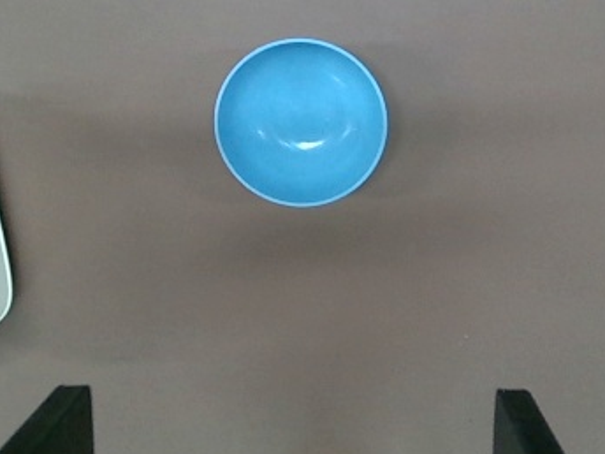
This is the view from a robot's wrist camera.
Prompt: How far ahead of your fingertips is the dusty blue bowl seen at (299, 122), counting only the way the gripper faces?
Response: About 410 millimetres.

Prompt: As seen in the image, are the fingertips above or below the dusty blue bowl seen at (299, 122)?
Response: Below.

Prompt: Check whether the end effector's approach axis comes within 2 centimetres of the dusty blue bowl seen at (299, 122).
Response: no

